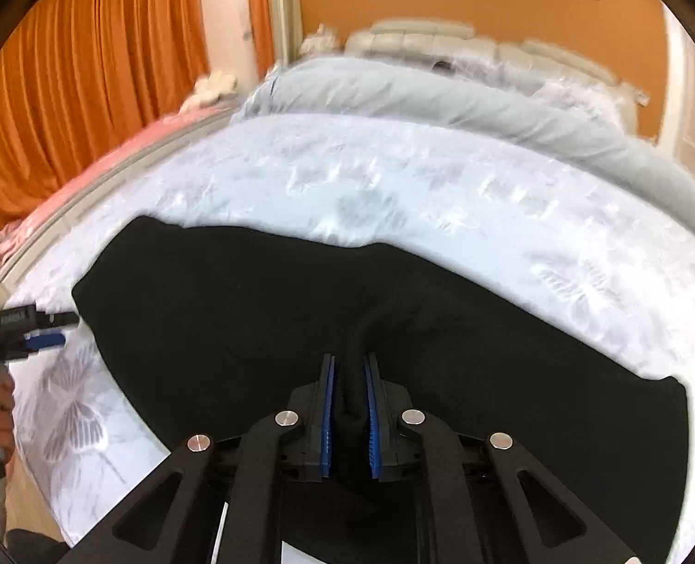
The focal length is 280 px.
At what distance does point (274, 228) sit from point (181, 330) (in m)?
0.17

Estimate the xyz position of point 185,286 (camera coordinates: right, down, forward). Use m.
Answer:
(-0.149, 0.003, 0.233)

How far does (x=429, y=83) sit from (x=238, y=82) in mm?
1686

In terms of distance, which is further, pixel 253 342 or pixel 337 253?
pixel 337 253

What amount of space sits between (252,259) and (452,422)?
0.21m

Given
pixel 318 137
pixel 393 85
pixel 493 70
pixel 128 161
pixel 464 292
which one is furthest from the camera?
pixel 128 161

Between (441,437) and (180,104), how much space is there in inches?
100.55

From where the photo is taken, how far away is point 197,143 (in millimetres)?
744

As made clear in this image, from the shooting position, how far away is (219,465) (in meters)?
0.06

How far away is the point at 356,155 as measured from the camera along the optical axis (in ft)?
1.65

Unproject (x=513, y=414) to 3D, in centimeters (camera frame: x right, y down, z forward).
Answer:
(10.2, 8.0, 14.1)

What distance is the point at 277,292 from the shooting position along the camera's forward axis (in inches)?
8.70

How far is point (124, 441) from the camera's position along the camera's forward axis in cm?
14.6

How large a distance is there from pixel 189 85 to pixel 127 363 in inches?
96.88

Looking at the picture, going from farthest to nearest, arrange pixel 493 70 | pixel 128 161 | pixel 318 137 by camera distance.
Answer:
pixel 128 161 → pixel 493 70 → pixel 318 137

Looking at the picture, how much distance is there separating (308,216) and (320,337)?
19.6 centimetres

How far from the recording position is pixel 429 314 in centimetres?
19.5

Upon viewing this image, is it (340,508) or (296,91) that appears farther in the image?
(296,91)

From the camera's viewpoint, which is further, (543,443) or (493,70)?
(493,70)

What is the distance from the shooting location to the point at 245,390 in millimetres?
165

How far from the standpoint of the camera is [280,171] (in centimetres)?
46.3

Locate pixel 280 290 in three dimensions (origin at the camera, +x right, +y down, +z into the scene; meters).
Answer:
(-0.053, 0.007, 0.222)

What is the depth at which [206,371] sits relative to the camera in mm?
175
